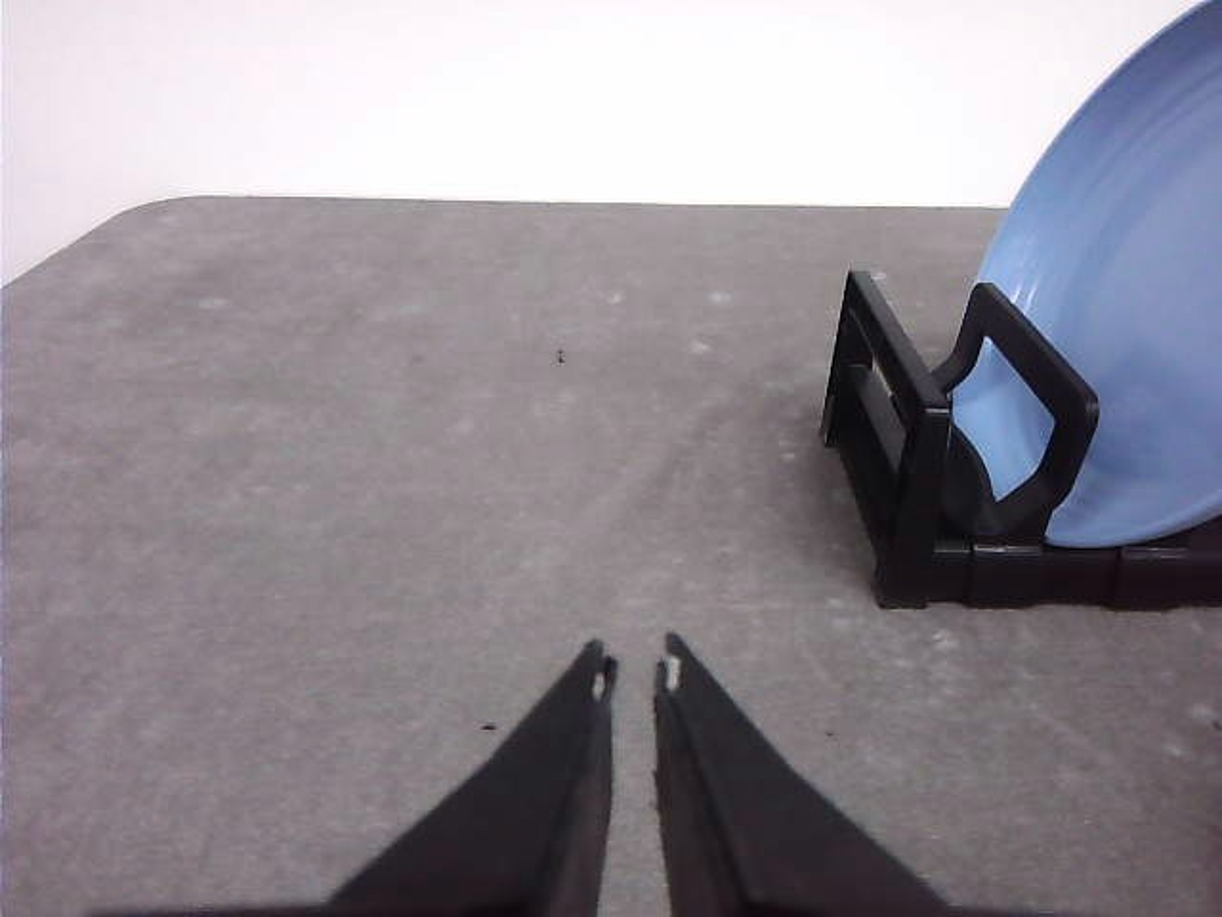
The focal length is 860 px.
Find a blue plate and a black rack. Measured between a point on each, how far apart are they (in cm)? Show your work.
Blue plate: at (1104, 249), depth ~ 35.8 cm
Black rack: at (948, 543), depth ~ 30.4 cm
Gap across the image ~ 14.2 cm
Depth gap = 35.8 - 30.4 = 5.4 cm
Distance = sqrt(gap across the image**2 + depth gap**2) = sqrt(14.2**2 + 5.4**2) = 15.2 cm
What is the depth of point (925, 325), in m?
0.515
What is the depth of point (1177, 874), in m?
0.222
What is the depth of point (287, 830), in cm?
22.9
